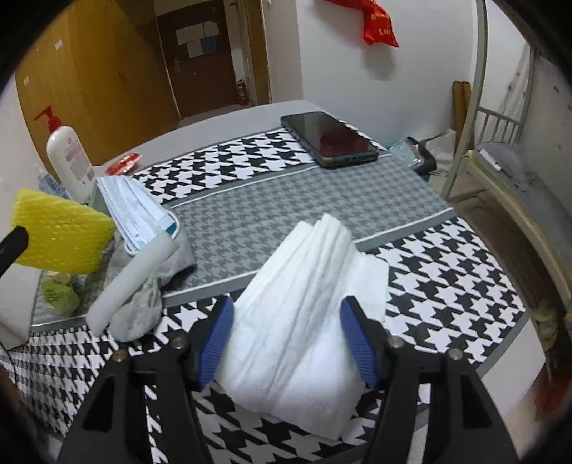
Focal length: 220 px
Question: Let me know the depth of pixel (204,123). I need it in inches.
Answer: 14.8 inches

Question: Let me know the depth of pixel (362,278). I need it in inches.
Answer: 5.3 inches

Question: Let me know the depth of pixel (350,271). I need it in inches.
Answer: 5.3 inches

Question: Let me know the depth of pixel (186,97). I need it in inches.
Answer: 107.5 inches

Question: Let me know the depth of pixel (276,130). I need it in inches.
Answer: 11.9 inches

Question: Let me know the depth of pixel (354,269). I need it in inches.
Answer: 5.4 inches

